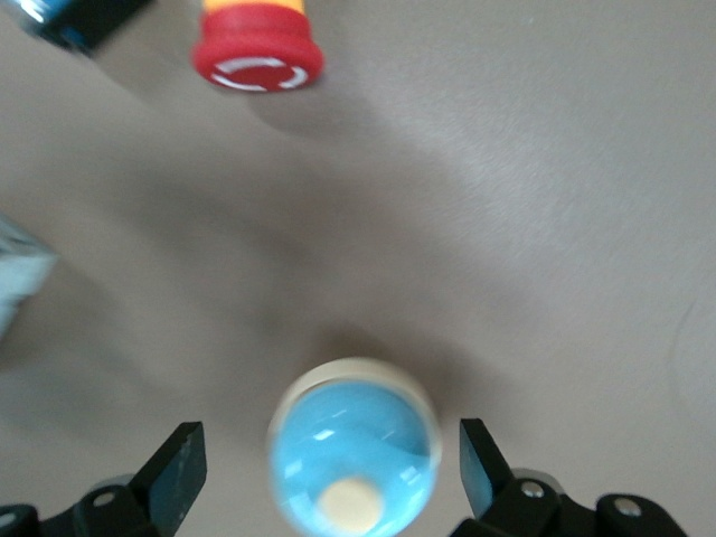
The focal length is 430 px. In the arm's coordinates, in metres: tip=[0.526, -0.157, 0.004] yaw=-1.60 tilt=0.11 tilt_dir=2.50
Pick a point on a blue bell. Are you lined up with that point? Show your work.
Blue bell: pixel (352, 454)
Spot straight below the gripper: (332, 427)
Gap right in the image ≈ 0.010 m
Gap up in the image ≈ 0.008 m, after correcting for the viewing angle (in raw pixels, the point is below the landing spot)
Image right, in the arm's axes = (cos(yaw), sin(yaw)) = (cos(-1.60), sin(-1.60)) = (-0.029, -1.000)
Image up, in the arm's axes = (-sin(yaw), cos(yaw)) = (1.000, -0.029)
Move = gap right × image right + gap up × image up = 0.010 × (-0.029, -1.000) + 0.008 × (1.000, -0.029) = (0.008, -0.010) m
Target = tip + move = (0.526, -0.157) + (0.008, -0.010) = (0.534, -0.167) m
Length of the move = √(0.008² + (-0.010)²) = 0.013 m
Lined up (within 0.02 m)? 0.013 < 0.02, so yes
